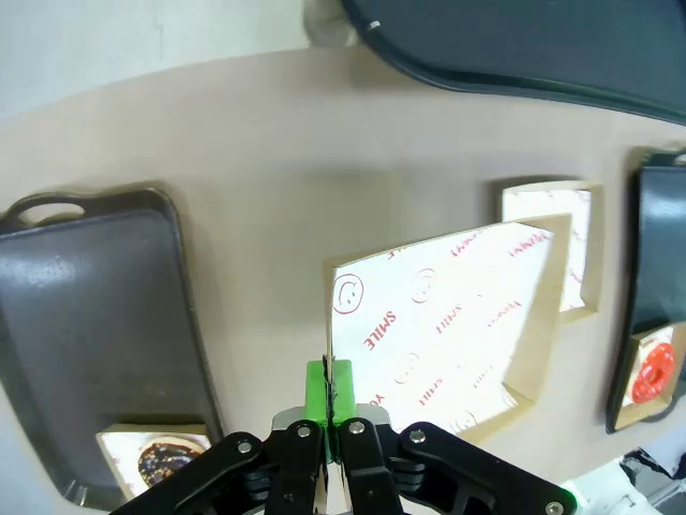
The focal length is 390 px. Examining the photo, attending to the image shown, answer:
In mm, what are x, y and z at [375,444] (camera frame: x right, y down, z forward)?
(9, 47, 92)

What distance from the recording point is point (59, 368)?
13.33 inches

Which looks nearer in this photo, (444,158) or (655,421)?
(444,158)

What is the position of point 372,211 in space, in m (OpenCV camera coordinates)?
(0.027, -0.044, 0.339)

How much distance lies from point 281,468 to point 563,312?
38.9cm

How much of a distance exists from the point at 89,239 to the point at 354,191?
0.25 m

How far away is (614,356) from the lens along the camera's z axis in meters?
0.42

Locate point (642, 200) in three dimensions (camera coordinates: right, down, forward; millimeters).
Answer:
(350, -72, 352)

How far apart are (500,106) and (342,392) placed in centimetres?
31.8

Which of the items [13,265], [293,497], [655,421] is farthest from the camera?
[655,421]

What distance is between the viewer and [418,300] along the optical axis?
165 mm

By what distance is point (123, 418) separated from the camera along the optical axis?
1.180 ft

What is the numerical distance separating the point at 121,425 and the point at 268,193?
0.30 m

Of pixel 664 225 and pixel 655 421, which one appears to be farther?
pixel 655 421

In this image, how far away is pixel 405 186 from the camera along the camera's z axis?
0.34 meters

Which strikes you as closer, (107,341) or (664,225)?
(107,341)

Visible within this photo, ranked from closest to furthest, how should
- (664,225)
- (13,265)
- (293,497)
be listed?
(293,497)
(13,265)
(664,225)

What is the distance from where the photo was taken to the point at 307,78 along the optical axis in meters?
0.31

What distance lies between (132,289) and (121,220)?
0.213ft

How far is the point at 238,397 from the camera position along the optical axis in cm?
36.9

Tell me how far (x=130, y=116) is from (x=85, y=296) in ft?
0.59

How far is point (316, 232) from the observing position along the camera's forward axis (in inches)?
13.30

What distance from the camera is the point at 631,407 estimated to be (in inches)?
15.77
